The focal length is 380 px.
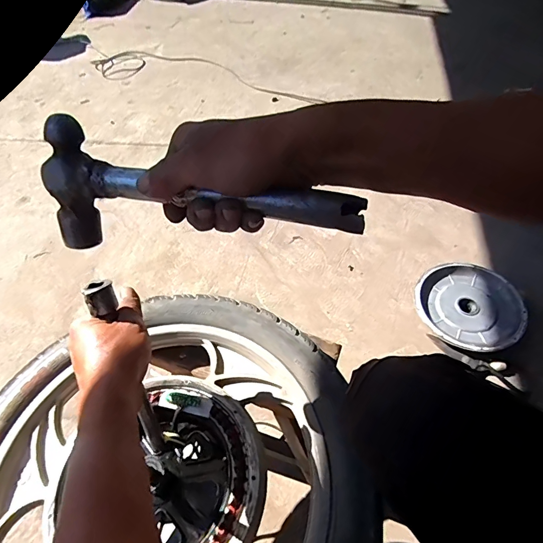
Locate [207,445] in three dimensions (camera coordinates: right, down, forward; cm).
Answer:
(-7.7, 21.2, 46.8)

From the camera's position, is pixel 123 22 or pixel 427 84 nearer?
pixel 427 84

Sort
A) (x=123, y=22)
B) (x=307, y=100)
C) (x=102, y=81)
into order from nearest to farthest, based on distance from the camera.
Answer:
(x=307, y=100) < (x=102, y=81) < (x=123, y=22)

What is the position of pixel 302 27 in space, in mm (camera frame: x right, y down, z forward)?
(125, -983, 1545)

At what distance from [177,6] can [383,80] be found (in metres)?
1.084

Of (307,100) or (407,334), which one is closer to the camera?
(407,334)

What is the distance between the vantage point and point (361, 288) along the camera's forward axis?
911 mm

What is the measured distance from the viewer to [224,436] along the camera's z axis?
17.02 inches

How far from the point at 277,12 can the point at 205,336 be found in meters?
1.613

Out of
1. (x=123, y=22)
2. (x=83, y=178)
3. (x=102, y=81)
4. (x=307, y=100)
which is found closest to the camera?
(x=83, y=178)

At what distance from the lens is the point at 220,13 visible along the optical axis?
167.3cm

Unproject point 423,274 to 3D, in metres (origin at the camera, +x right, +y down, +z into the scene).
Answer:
(0.352, 0.007, 0.890)

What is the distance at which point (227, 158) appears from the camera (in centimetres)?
25.9

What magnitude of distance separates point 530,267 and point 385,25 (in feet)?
3.539

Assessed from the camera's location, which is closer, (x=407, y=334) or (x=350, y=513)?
(x=350, y=513)

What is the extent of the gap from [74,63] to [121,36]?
258 millimetres

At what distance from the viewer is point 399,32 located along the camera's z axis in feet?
4.607

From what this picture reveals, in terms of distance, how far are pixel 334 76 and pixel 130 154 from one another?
0.773m

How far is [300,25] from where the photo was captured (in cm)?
156.3

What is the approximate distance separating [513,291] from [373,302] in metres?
0.291

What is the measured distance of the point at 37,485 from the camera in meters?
0.417

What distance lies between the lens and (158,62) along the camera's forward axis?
1.509m

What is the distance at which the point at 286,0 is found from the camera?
161.3cm
